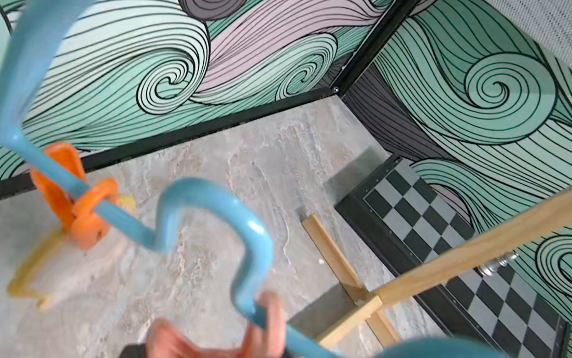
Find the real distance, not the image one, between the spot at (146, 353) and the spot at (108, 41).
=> 365 mm
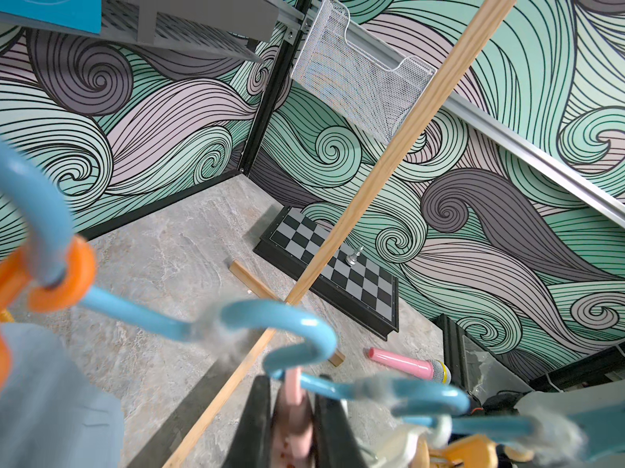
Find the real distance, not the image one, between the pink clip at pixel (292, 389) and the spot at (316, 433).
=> 17 mm
